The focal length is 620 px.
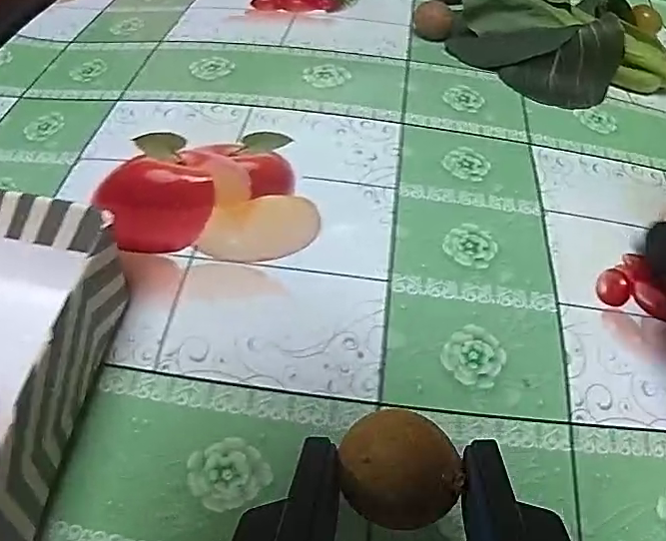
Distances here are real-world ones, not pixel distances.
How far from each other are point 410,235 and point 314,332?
56 millimetres

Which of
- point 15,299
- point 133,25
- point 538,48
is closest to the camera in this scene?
point 15,299

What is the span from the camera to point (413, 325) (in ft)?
0.635

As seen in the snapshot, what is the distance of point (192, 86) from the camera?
11.19 inches

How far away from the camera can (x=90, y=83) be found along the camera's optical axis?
0.288 metres

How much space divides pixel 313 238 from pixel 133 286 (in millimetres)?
65

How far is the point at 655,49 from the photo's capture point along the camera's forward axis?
297 mm

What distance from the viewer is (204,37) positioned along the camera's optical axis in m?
0.320

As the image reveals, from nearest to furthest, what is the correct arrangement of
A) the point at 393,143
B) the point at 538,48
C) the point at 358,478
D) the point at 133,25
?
the point at 358,478 → the point at 393,143 → the point at 538,48 → the point at 133,25

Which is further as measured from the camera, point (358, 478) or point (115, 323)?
point (115, 323)

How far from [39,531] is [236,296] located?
9.6 cm

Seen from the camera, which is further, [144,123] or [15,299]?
[144,123]

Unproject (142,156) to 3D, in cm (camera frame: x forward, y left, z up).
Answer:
(24.6, 8.0, 4.8)

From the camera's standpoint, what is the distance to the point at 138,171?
0.788 ft

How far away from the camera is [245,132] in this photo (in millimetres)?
259

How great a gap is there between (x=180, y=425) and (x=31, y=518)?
51mm

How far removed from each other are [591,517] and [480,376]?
0.055 meters

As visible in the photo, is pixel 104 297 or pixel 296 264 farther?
pixel 296 264

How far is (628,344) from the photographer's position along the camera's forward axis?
0.626 feet

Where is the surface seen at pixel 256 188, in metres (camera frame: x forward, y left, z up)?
(0.235, 0.030, 0.032)

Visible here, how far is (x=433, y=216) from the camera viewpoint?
0.228 metres

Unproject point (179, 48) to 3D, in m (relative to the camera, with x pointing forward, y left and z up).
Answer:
(0.312, 0.085, 0.120)

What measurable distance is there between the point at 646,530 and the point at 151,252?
0.183 m
